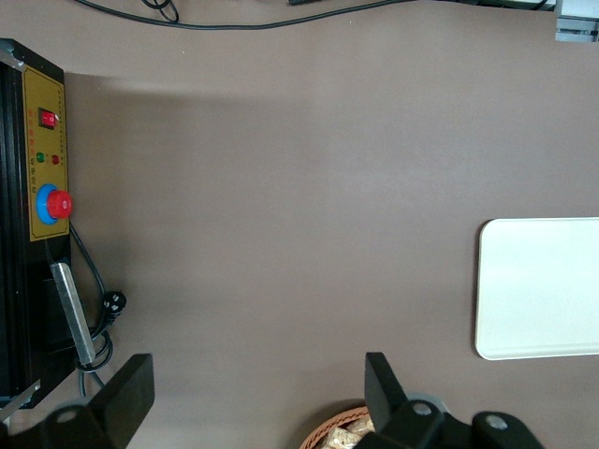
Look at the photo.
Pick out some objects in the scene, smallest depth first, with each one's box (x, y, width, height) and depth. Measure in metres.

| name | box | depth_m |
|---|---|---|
| black control box | [0, 39, 75, 369] | 0.462 |
| wrapped snack | [347, 416, 27, 22] | 0.607 |
| brown wicker basket | [300, 407, 69, 42] | 0.608 |
| white tray | [475, 218, 124, 142] | 0.659 |

